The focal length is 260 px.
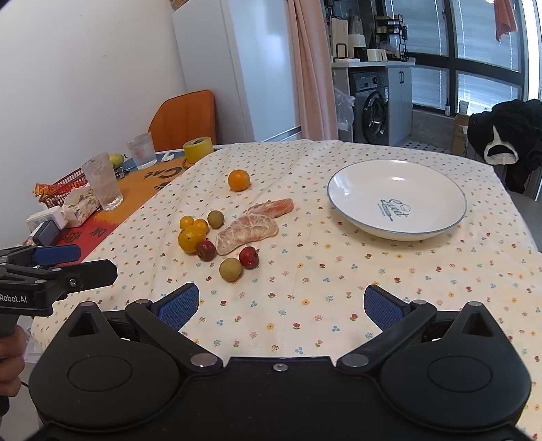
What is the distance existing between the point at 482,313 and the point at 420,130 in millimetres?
2934

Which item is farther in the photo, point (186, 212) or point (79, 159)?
point (79, 159)

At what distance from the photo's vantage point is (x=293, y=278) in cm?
28.3

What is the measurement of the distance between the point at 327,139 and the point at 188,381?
1.481m

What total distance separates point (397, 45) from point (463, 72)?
757 millimetres

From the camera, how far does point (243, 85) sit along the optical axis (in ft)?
3.308

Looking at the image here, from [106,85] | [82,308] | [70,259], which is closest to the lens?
[82,308]

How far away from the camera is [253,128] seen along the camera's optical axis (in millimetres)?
1118

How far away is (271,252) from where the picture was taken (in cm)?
32.3

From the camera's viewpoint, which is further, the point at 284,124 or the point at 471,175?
the point at 284,124

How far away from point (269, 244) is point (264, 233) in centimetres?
1.8

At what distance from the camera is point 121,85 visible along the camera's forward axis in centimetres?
106.9

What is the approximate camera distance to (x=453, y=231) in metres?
0.288

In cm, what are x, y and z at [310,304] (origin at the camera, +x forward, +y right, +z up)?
(25.0, 4.0, -8.5)

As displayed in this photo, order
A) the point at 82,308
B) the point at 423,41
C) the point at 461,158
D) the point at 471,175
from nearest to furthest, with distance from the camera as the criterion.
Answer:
1. the point at 82,308
2. the point at 471,175
3. the point at 461,158
4. the point at 423,41

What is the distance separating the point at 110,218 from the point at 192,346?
0.554 meters

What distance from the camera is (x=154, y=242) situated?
387 mm

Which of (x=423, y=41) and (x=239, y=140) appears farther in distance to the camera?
(x=423, y=41)

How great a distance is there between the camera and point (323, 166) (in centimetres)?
50.5

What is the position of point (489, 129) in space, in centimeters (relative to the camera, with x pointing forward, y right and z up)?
(78.0, 96.7, 41.3)

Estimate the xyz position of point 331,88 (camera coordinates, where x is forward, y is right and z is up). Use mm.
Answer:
(1267, 330, 731)

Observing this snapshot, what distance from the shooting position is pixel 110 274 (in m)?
0.156

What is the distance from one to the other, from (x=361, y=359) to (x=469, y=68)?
2.905 meters
